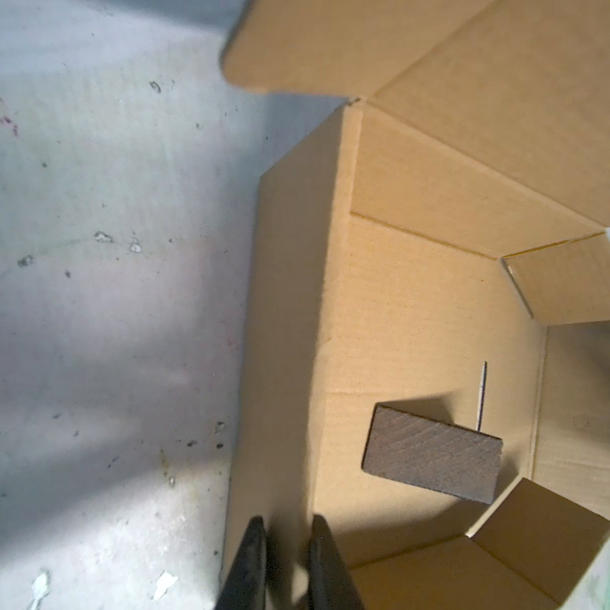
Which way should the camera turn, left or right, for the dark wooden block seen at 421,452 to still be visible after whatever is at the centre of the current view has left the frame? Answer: right
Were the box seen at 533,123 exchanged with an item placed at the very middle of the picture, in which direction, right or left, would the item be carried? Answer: right
